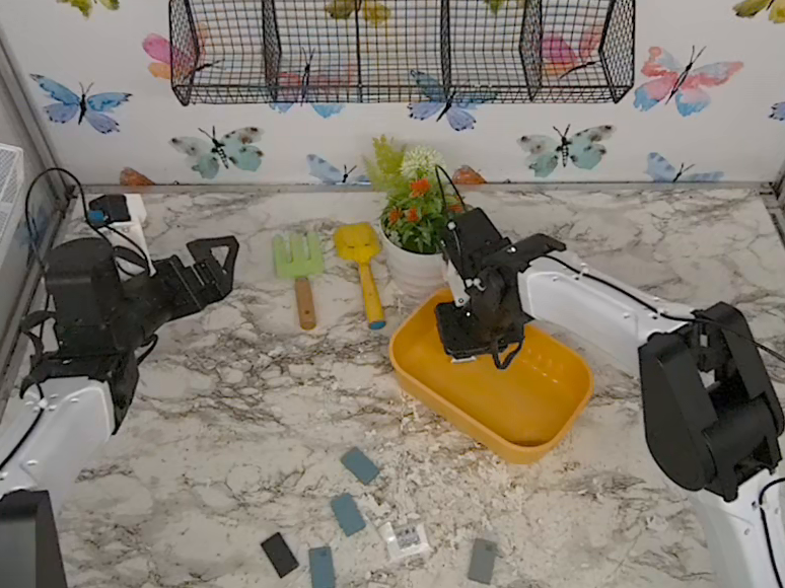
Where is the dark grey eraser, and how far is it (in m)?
(278, 554), 0.868 m
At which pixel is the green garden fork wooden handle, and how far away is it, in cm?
(299, 260), 114.6 cm
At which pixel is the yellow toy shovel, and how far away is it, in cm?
(359, 242), 113.6 cm
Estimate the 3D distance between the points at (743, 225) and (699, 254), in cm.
10.5
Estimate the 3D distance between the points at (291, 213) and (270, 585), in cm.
56.5
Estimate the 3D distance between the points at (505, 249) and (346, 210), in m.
0.482
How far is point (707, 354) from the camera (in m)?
0.630
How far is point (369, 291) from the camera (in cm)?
108.3
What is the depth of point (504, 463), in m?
0.941
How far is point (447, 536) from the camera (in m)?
0.884
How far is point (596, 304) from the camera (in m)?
0.675
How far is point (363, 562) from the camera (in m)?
0.865
